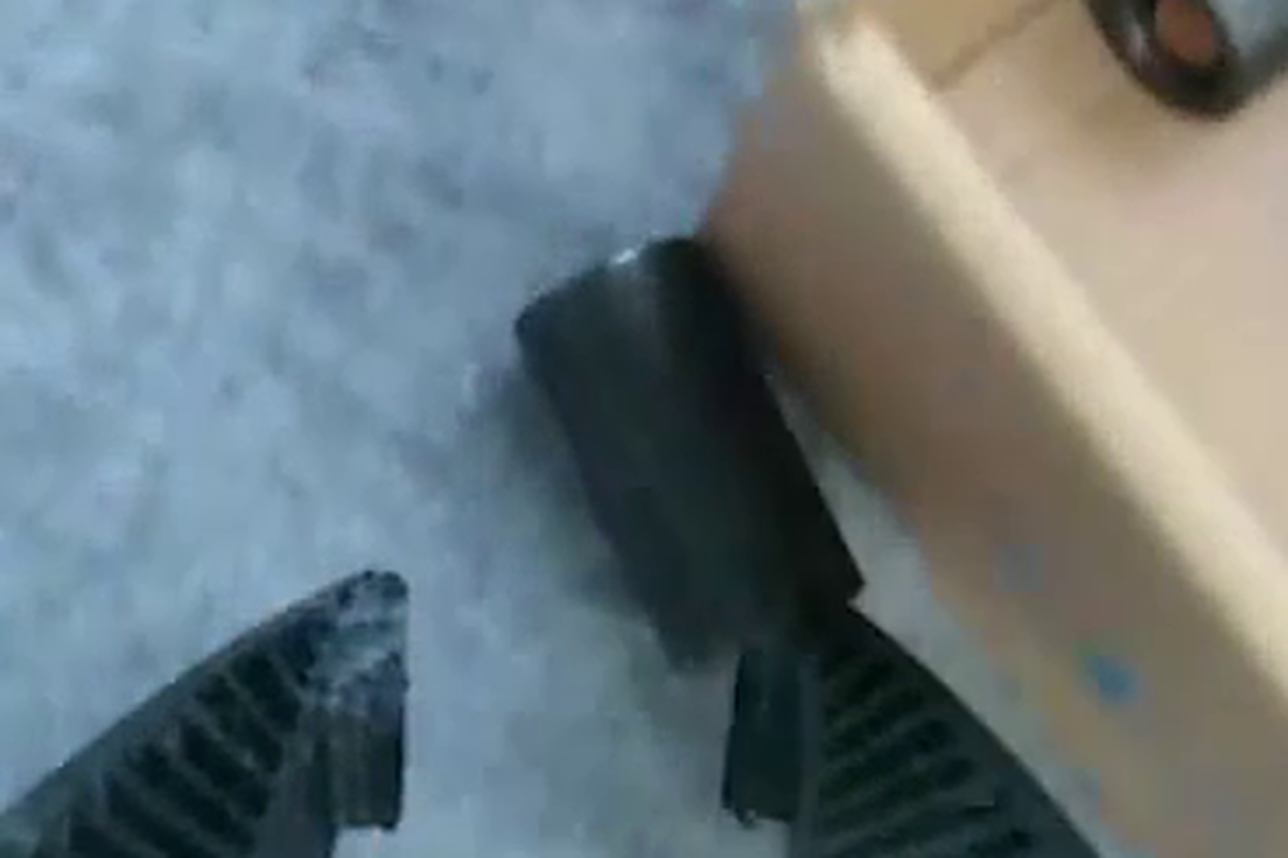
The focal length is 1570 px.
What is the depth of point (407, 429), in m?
0.143
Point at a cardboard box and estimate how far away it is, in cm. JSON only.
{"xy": [1188, 495], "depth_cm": 9.2}
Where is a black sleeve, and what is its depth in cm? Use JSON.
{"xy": [673, 450], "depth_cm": 13.1}
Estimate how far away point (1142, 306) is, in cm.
14.5
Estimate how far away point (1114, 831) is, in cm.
13.8
